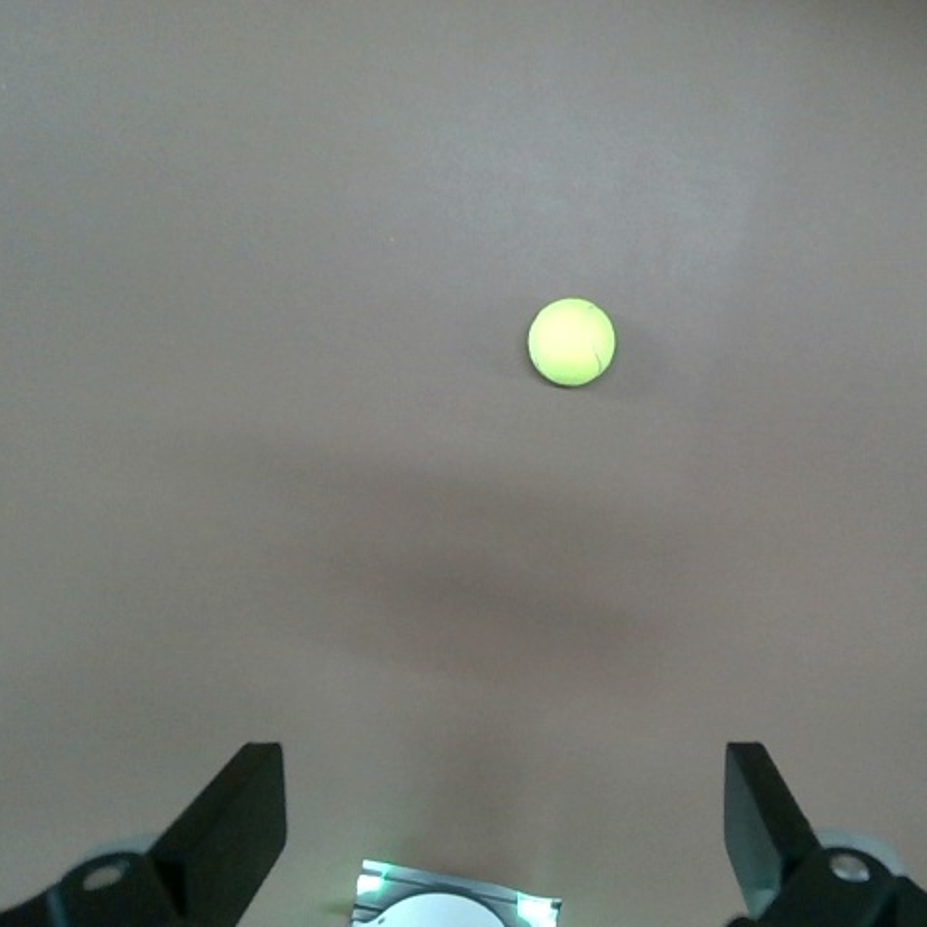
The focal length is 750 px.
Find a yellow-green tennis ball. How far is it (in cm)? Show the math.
Position in the image: (572, 338)
Opposite edges: (552, 303), (590, 379)
Apparent size = √((590 - 552)² + (379 - 303)²) = 85 px
True size ≈ 6.4 cm
Depth = focal length × true size / apparent size = 750 × 6.4 / 85 = 56.5 cm
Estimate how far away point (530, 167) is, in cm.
58.6
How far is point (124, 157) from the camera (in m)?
0.58
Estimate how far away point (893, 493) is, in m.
0.65
